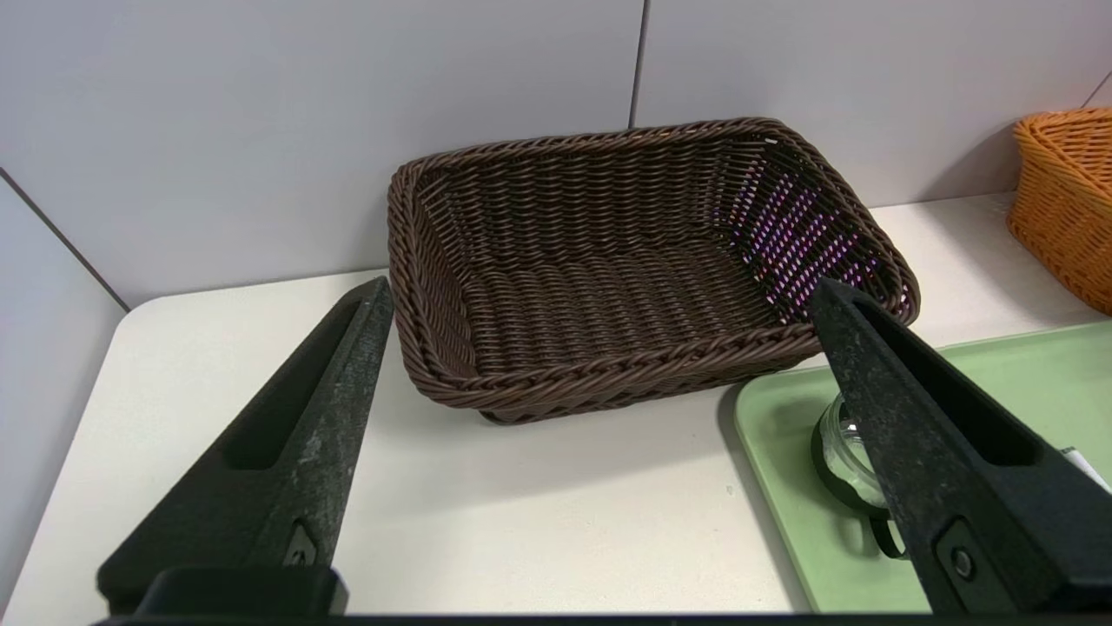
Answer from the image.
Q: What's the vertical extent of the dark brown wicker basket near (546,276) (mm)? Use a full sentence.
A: In this pose, the height of the dark brown wicker basket near (546,276) is 105 millimetres.
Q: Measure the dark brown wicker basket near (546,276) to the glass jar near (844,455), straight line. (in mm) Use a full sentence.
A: Measured point to point, the dark brown wicker basket near (546,276) and the glass jar near (844,455) are 239 millimetres apart.
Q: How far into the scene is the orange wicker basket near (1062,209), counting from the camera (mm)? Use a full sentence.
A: The range from the camera to the orange wicker basket near (1062,209) is 439 millimetres.
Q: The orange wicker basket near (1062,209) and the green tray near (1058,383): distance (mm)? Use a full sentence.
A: The Euclidean distance from the orange wicker basket near (1062,209) to the green tray near (1058,383) measures 147 millimetres.
